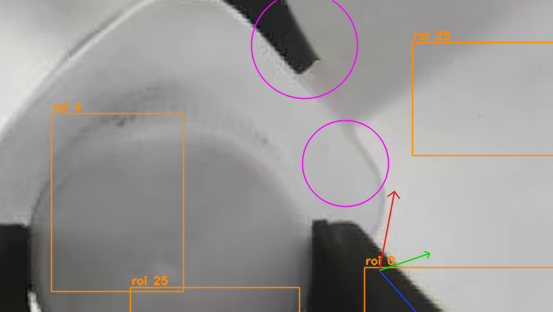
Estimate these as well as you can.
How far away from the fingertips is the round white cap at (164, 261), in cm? about 0.7 cm
